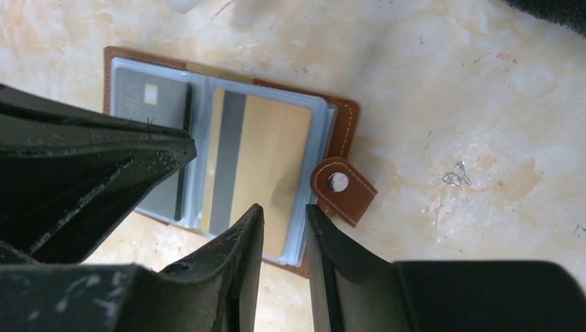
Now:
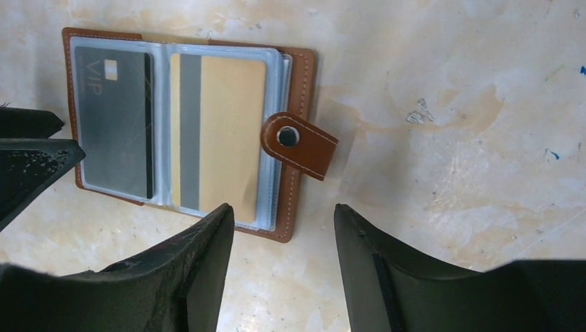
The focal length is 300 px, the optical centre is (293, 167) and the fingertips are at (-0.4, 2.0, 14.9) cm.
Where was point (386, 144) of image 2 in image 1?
[420, 199]
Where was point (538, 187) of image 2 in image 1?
[565, 259]
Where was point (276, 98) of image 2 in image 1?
[319, 144]
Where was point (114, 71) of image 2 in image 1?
[154, 96]
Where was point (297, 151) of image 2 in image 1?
[341, 196]
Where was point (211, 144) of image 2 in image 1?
[246, 179]
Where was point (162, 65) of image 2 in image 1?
[204, 97]
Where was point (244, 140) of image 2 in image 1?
[280, 179]
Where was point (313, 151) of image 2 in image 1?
[354, 198]
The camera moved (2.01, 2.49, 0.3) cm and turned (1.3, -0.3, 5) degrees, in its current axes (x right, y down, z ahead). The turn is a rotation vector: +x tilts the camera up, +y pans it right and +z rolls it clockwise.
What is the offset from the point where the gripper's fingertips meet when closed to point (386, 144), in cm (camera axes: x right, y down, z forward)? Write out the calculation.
Same point in image 1: (420, 199)
Lens distortion: small
With the camera's turn undone = (420, 199) rotated by (-1.3, 0.3, -5) degrees = (425, 195)
Shift in y = 195 - 144 = 51 px
Pixels from centre = 195 - 167 = 28 px
Depth = (focal length · move down - pixels from centre · move ahead) / shift = (300 · 2.49 - 28 · 0.3) / 51 = (747 - 8.4) / 51 = 738.6 / 51 = 14.5 cm
Right of the camera = (x - centre x) · depth / focal length = (386 - 293) · 14.5 / 300 = 4.5 cm
Down from the camera = (y - centre y) · depth / focal length = (144 - 167) · 14.5 / 300 = -1.1 cm
From the fingertips = (right, down, depth) - fingertips = (4.5, -1.1, 14.5) - (-0.4, 2.0, 14.9) = (4.9, -3.1, -0.4) cm
Between the fingers? no
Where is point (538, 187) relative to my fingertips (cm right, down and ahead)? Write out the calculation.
Same point in image 1: (565, 259)
Lens distortion: small
With the camera's turn undone = (565, 259) rotated by (-1.3, 0.3, -5) degrees = (577, 242)
Shift in y = 242 - 187 = 55 px
Pixels from centre = 242 - 167 = 75 px
Depth = (focal length · move down - pixels from centre · move ahead) / shift = (300 · 2.49 - 75 · 0.3) / 55 = (747 - 22.5) / 55 = 724.5 / 55 = 13.2 cm
Right of the camera ≈ 11.0 cm
Down from the camera ≈ 0.9 cm
From the fingertips = (right, down, depth) - fingertips = (11.0, 0.9, 13.2) - (-0.4, 2.0, 14.9) = (11.4, -1.1, -1.7) cm
Between the fingers? no
